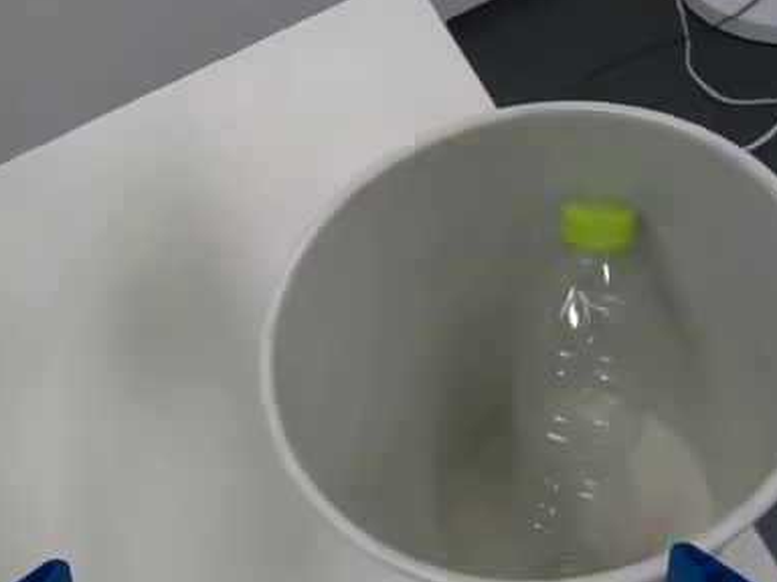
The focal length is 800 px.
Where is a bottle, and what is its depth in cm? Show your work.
Location: (593, 336)
Endpoints: (516, 390), (680, 390)
Size in the image = 680 - 516 = 164 px
Real size ≈ 9.5 cm
Distance = focal length * real size / size in the image = 800 * 9.5 / 164 = 46.3 cm
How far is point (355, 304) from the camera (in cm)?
36.6
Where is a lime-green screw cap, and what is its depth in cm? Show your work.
Location: (579, 225)
Endpoints: (563, 226), (634, 226)
Size in the image = 634 - 563 = 71 px
Real size ≈ 3.0 cm
Distance = focal length * real size / size in the image = 800 * 3.0 / 71 = 33.8 cm
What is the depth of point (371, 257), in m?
0.362
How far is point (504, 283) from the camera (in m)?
0.417
